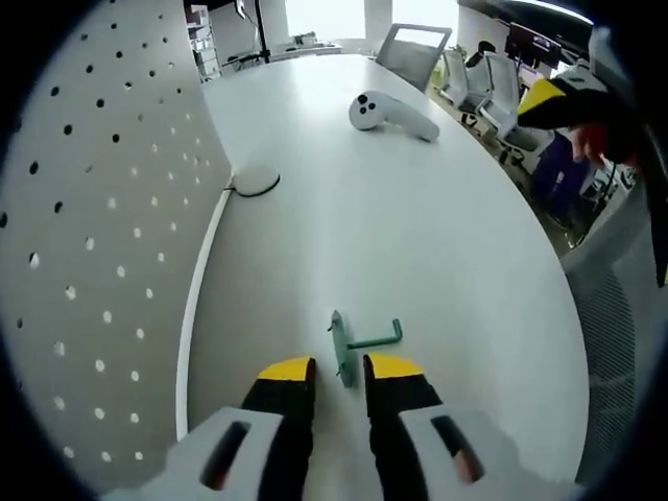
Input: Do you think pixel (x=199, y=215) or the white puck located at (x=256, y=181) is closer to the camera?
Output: pixel (x=199, y=215)
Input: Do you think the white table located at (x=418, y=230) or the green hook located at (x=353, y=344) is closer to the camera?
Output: the green hook
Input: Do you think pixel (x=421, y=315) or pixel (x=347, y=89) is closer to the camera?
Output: pixel (x=421, y=315)
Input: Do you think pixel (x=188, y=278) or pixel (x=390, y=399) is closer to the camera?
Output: pixel (x=390, y=399)
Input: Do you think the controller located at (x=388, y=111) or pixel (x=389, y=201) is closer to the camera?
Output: pixel (x=389, y=201)
